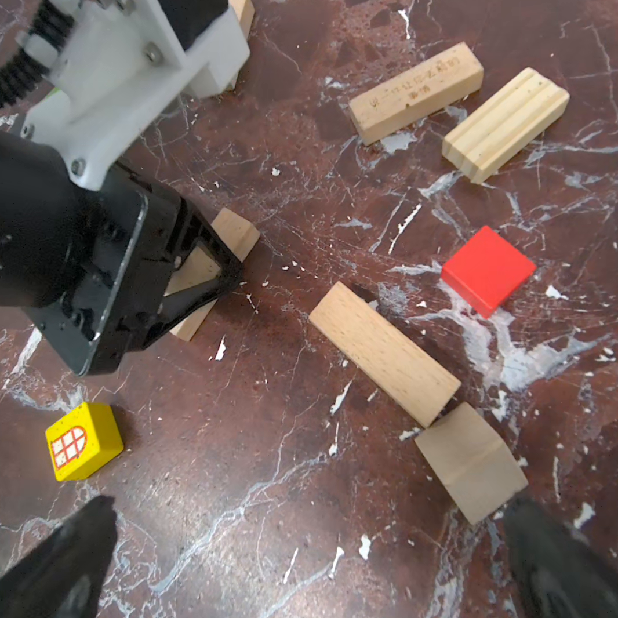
Input: Would the pale wedge at x=469, y=461 get closer to the centre if the camera's view shifted right?
A) no
B) yes
Output: B
Input: Should a planner that only sees the left half of the picture be able to grasp the pale wedge at x=469, y=461?
A) yes
B) no
Output: B
